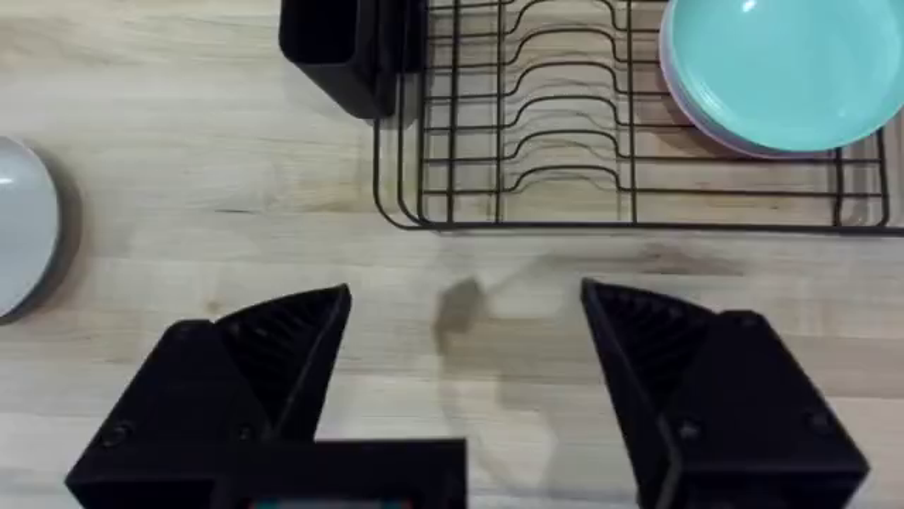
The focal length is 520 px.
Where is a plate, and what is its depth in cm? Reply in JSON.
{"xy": [21, 225], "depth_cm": 47.0}
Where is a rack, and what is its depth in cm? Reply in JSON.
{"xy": [620, 127], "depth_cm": 43.8}
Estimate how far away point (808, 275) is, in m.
0.411
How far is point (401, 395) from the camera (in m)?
0.426
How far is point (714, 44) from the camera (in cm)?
38.8
